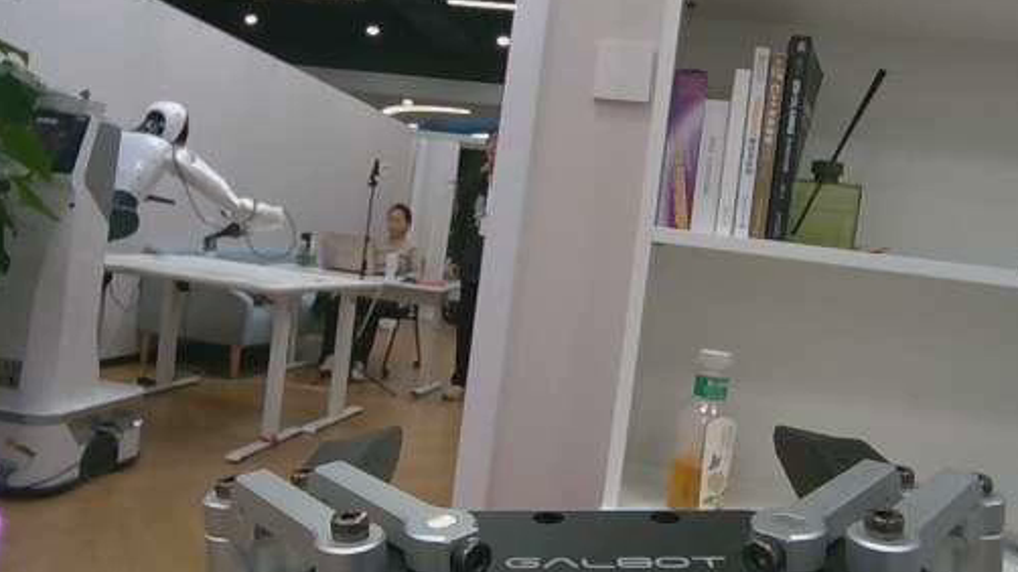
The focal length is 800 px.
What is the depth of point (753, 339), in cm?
116.7
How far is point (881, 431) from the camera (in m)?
1.136
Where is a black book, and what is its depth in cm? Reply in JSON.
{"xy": [804, 76], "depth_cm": 97.8}
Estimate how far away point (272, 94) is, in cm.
583.1
